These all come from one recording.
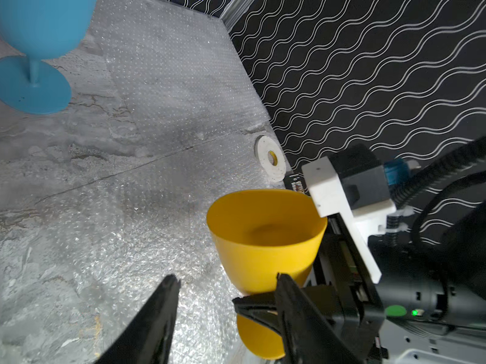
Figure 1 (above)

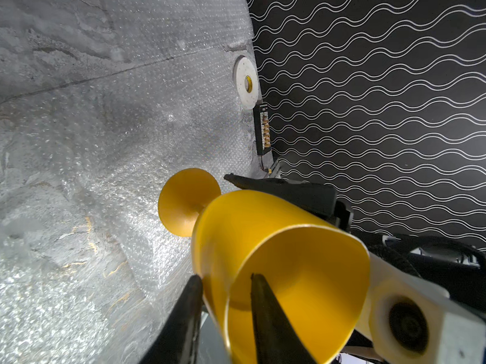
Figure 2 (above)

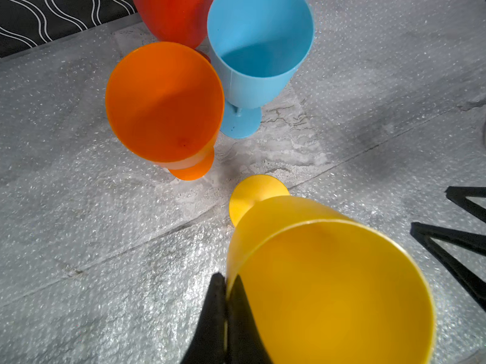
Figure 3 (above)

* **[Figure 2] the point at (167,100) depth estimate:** 327 mm
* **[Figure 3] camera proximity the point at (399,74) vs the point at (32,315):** the point at (32,315)
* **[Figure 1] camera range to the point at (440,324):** 188 mm
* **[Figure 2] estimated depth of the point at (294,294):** 141 mm
